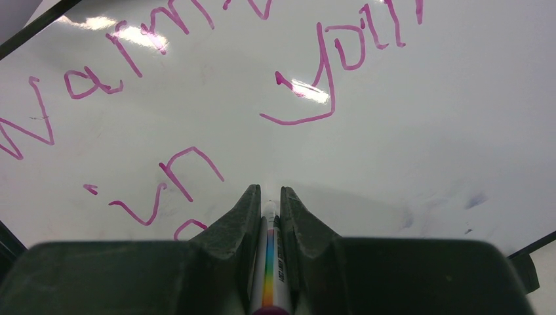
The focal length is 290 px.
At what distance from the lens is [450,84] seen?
0.173m

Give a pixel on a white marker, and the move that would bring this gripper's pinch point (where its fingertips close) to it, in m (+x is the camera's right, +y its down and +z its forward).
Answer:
(271,278), offset (0.002, 0.014, -0.075)

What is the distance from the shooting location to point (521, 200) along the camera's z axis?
0.191 m

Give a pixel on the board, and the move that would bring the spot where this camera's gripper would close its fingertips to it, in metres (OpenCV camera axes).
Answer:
(406,132), offset (0.086, -0.034, 0.029)

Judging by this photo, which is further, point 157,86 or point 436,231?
point 436,231

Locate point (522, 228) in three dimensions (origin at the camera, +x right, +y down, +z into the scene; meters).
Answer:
(0.172, 0.050, 0.196)

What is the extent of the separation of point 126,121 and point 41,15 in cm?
7.3

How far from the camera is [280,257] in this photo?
0.088 metres

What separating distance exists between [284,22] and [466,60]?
4.41 inches

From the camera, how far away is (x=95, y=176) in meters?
0.180

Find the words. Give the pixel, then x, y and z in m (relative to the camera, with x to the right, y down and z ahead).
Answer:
(315, 86), at (0.024, -0.042, 0.171)

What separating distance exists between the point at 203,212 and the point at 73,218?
0.086 meters

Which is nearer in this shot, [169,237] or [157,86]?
[157,86]

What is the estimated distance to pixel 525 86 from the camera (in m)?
0.175

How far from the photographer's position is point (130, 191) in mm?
182

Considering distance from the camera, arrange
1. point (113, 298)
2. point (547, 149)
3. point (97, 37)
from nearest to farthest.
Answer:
point (113, 298)
point (97, 37)
point (547, 149)

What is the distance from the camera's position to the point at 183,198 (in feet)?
0.604

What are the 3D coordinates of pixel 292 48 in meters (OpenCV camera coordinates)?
(0.010, -0.063, 0.167)

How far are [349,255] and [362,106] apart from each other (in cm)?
15.5

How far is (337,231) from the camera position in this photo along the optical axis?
192 mm
